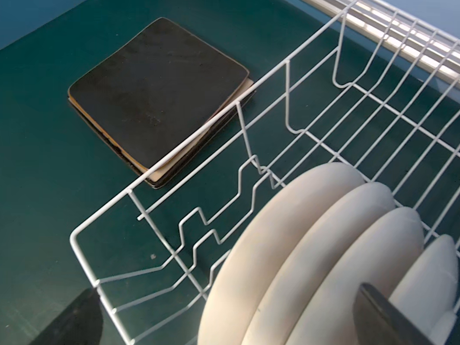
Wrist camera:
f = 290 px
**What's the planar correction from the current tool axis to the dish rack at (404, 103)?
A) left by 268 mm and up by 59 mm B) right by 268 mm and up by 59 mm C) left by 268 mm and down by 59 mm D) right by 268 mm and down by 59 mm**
D)

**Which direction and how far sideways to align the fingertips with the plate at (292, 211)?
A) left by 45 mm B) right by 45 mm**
B)

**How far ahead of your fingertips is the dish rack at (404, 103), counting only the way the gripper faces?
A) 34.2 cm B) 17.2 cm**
A)

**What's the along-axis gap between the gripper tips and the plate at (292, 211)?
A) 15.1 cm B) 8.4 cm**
B)

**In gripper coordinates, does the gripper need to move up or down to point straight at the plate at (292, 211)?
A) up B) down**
B)

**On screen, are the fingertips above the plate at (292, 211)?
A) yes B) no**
B)

